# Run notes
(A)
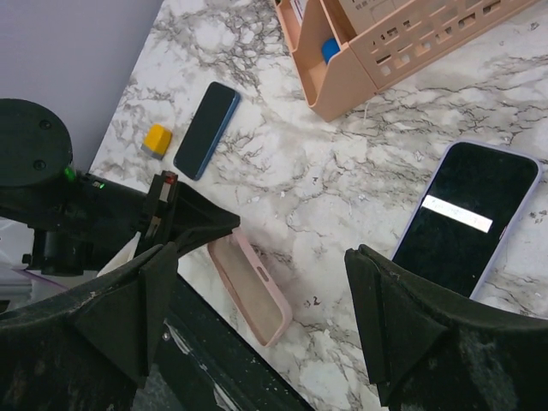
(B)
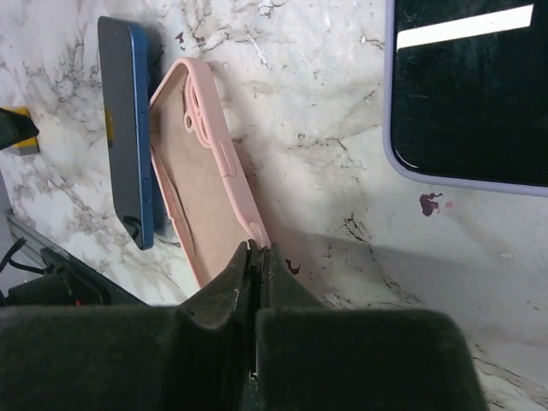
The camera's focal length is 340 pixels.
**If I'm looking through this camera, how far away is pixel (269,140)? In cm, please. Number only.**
16.1

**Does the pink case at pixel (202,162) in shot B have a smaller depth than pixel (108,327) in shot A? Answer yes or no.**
no

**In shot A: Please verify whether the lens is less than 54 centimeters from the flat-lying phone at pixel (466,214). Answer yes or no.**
yes

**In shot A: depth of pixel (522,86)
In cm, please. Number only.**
29.0

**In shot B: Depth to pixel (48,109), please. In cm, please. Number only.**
33.3

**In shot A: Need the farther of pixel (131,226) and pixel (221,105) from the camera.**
pixel (221,105)

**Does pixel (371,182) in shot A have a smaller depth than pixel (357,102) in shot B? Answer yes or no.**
no

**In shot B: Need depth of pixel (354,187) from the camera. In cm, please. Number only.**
13.9

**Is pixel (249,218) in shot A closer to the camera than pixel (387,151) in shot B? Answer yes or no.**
no

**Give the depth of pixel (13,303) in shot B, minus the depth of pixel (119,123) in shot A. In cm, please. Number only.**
-29.9

